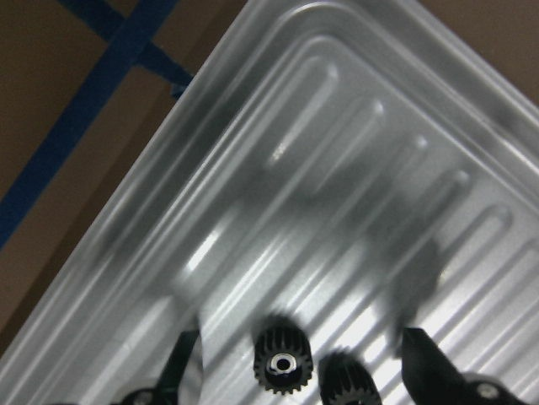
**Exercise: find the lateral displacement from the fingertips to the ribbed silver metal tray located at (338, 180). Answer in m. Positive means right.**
0.012

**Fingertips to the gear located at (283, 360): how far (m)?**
0.019

